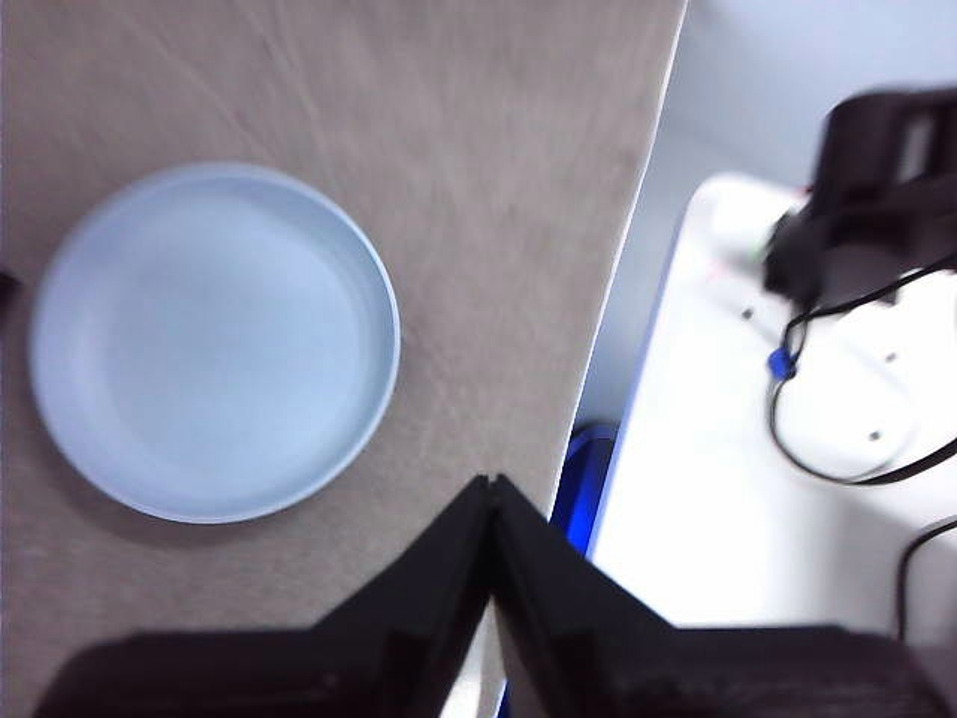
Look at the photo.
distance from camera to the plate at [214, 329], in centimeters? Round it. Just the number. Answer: 40
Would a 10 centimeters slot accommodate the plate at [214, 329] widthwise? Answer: Nope
